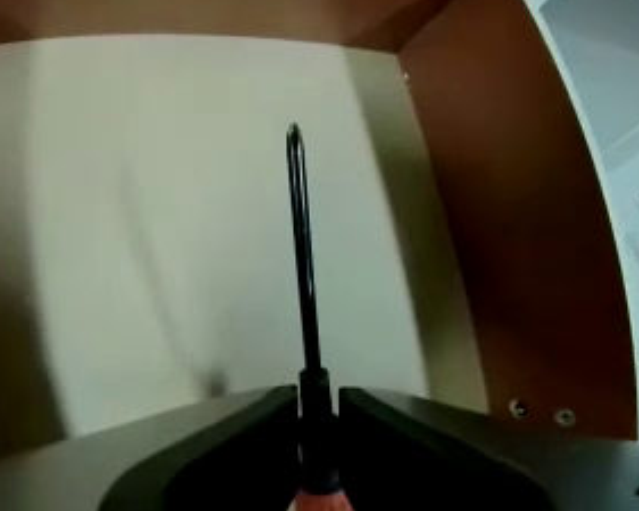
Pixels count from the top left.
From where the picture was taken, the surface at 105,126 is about 14 cm away.
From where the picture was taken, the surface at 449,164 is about 20 cm away.
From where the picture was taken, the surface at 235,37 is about 17 cm away.
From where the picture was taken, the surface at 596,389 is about 14 cm away.
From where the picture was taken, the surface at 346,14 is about 17 cm away.
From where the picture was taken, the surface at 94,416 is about 13 cm away.
